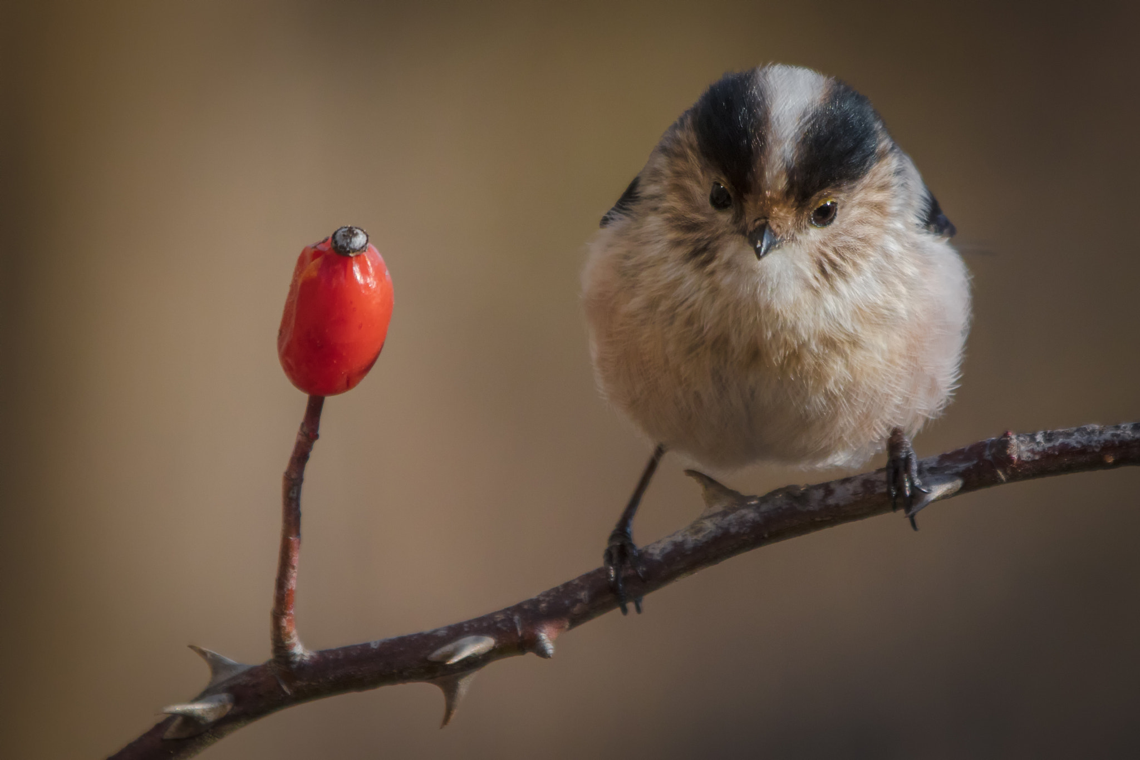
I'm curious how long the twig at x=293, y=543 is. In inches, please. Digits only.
1.1
